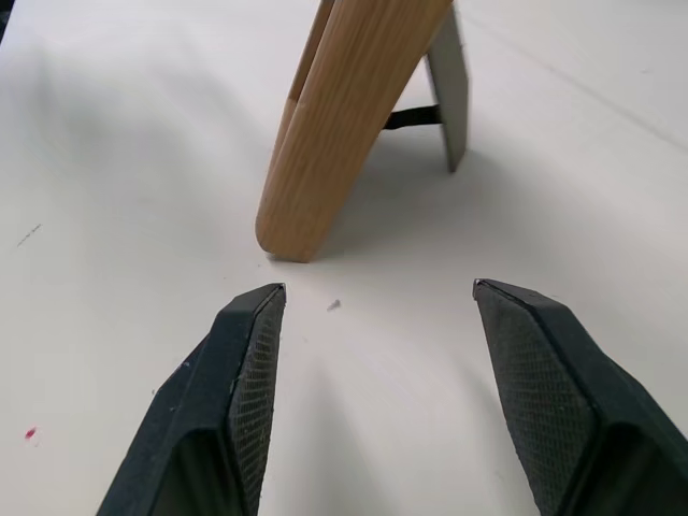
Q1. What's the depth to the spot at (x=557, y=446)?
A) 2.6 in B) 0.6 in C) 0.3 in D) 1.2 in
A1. A)

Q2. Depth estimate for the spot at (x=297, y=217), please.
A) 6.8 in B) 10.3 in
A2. A)

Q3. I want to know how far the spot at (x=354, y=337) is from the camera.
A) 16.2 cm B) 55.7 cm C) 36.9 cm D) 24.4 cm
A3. A)

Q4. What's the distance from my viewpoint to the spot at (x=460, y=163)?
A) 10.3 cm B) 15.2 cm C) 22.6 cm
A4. C)

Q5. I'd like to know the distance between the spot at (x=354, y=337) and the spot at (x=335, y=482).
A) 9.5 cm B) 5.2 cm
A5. B)

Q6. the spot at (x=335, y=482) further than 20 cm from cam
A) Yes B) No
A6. B)

